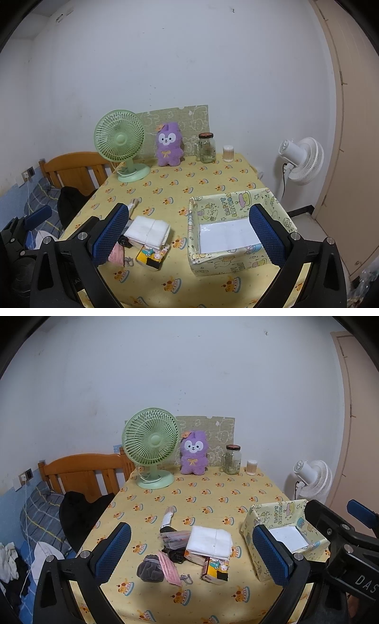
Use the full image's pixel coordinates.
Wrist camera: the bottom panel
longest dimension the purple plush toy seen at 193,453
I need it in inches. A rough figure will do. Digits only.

9

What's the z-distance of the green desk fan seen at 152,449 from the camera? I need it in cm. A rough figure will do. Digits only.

49

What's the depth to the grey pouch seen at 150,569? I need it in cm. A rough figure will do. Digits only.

24

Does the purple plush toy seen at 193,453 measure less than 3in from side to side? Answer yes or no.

no

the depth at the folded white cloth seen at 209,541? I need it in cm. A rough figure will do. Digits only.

27

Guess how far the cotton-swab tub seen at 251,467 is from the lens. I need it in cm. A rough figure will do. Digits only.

70

